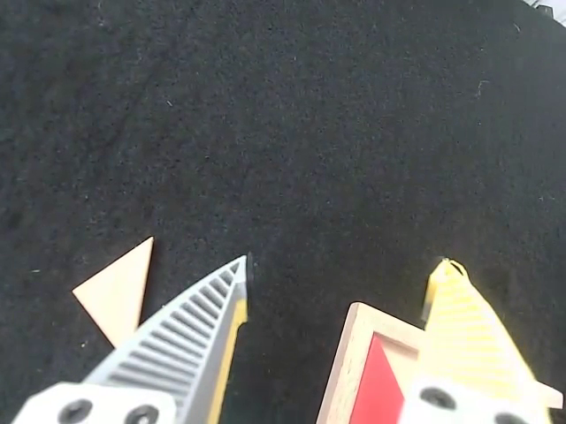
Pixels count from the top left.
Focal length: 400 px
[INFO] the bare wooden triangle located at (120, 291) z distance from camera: 16 cm
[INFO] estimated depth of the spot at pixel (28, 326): 15 cm
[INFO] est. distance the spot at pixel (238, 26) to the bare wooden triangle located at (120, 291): 15 cm
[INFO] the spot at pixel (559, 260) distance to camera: 24 cm
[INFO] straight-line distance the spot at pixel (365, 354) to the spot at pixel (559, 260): 14 cm
